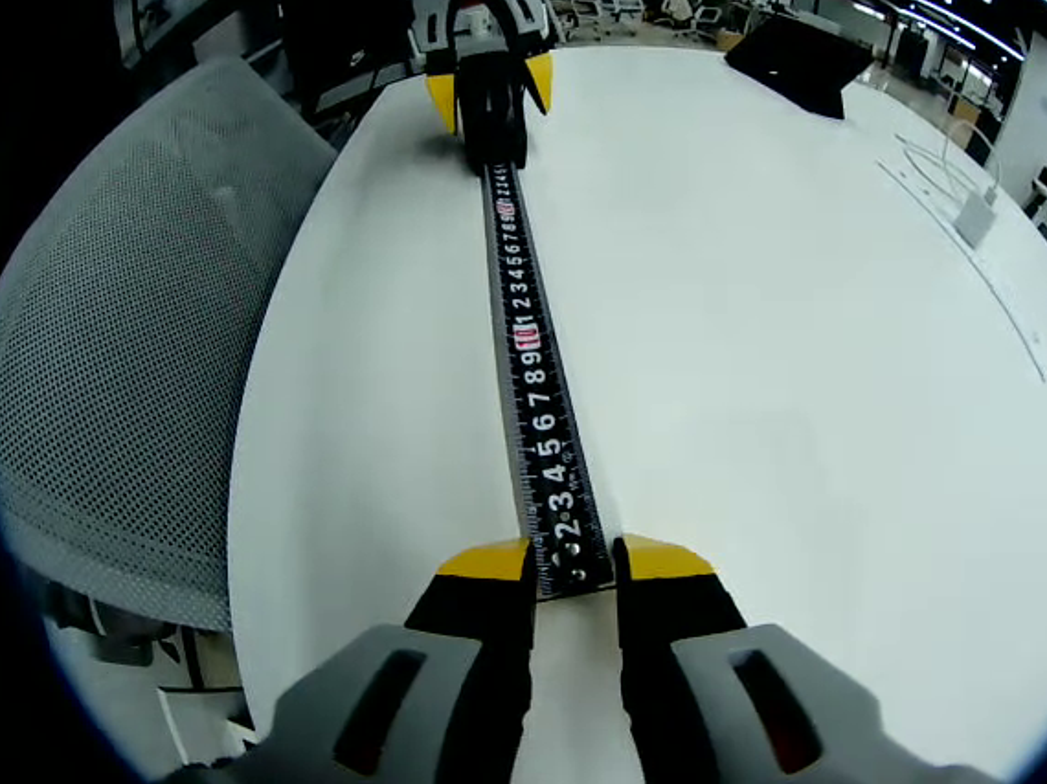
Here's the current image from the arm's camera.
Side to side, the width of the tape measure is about 2.6 centimetres.
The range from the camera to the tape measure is 13.7 centimetres.
